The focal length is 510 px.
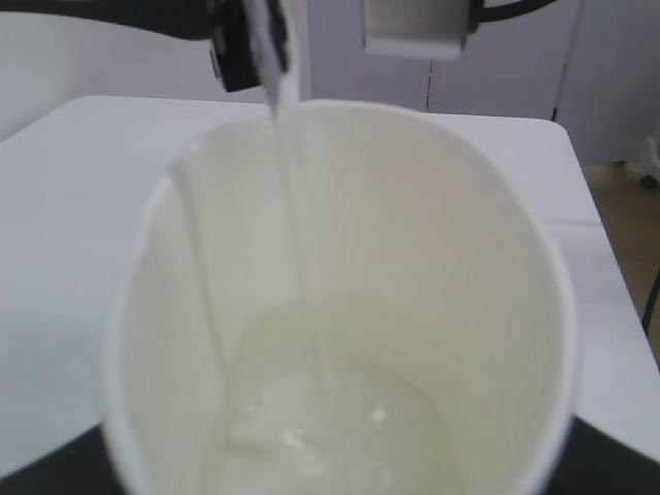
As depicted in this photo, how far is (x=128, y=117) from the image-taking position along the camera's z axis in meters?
0.60

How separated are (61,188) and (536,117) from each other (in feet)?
5.00

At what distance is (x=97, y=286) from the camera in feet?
1.16

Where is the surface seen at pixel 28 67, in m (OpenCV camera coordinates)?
(-0.340, -0.184, 0.577)

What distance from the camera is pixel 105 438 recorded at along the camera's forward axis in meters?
0.07

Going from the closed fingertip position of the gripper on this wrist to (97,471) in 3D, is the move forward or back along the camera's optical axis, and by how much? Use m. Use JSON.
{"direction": "back", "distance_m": 0.054}

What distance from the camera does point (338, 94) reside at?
1.58m

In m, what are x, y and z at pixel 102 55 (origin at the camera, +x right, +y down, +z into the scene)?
(-0.306, -0.236, 0.689)

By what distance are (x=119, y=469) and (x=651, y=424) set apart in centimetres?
28.1

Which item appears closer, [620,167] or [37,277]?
[37,277]

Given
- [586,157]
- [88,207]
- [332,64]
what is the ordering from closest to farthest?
[88,207], [332,64], [586,157]

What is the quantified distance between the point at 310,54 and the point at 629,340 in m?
1.34

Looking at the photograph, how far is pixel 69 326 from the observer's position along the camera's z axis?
12.72 inches

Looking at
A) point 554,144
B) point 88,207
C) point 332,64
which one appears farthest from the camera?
point 332,64

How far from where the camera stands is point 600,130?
173.7cm

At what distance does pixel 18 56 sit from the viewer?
56.0 centimetres

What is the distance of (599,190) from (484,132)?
1571 millimetres

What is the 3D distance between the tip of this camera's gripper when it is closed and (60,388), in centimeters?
23.0

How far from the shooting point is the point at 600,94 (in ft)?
5.40

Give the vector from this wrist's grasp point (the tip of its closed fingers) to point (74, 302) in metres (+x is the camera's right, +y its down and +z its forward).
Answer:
(-0.173, 0.013, 0.221)

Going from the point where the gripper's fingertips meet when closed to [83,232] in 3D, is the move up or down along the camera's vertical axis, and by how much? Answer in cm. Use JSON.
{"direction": "up", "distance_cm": 3.4}

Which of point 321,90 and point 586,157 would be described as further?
point 586,157

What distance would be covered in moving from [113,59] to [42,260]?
0.43m

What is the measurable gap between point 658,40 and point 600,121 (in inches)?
11.09

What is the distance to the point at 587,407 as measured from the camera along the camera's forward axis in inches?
10.61

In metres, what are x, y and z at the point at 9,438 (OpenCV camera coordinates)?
(-0.162, 0.105, 0.259)

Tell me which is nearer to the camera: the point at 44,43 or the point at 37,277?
the point at 37,277
